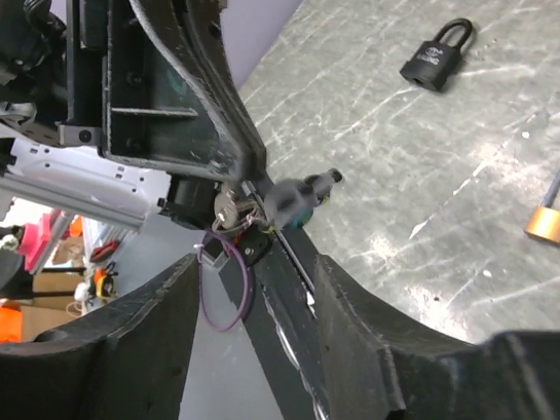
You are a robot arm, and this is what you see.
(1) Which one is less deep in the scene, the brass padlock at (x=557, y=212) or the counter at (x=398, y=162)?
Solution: The brass padlock
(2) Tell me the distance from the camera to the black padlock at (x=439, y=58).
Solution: ~47.1 centimeters
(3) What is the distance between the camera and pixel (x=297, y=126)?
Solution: ~65.1 centimeters
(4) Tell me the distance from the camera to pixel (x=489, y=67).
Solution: ~45.0 centimeters
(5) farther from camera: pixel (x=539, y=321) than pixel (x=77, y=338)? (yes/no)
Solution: Yes
